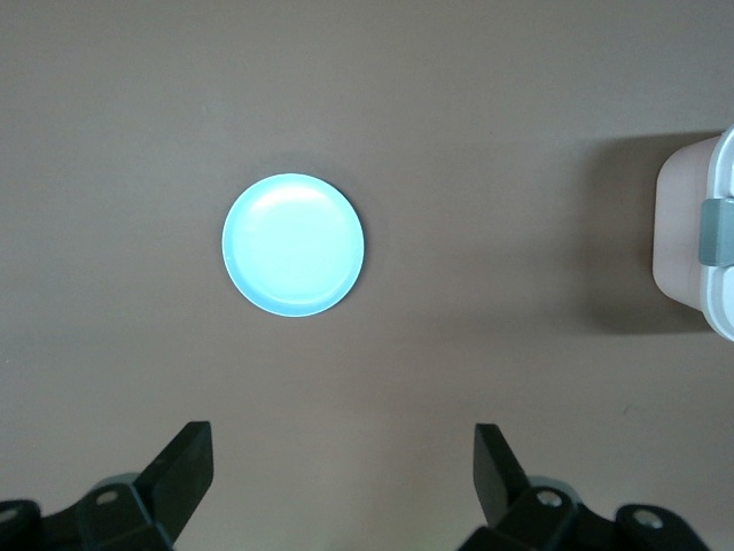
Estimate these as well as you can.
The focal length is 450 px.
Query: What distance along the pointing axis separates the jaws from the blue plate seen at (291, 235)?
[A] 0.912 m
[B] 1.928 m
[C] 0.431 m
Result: [C]
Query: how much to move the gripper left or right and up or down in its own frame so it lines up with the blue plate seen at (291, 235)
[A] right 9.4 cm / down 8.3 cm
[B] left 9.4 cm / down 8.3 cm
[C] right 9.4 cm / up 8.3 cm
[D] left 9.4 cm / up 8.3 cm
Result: [D]
